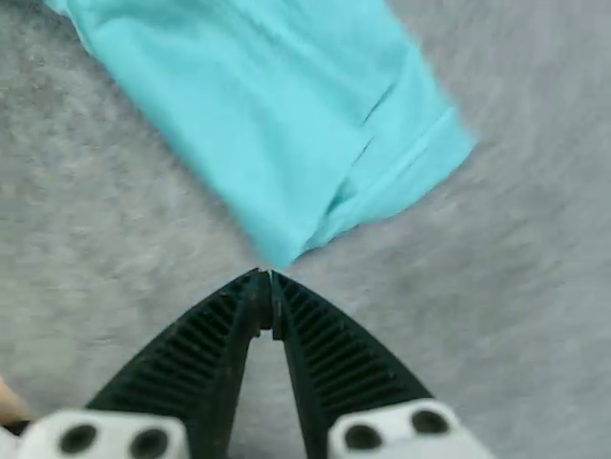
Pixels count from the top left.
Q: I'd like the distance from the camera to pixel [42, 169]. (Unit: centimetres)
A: Looks like 20.3cm.
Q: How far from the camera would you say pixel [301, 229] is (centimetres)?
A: Somewhere near 22.8cm.
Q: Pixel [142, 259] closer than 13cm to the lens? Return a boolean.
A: false
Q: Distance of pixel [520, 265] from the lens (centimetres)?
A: Somewhere near 25.3cm.
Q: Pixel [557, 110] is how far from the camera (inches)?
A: About 8.7in from the camera.
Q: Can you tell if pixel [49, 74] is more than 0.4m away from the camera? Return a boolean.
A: false
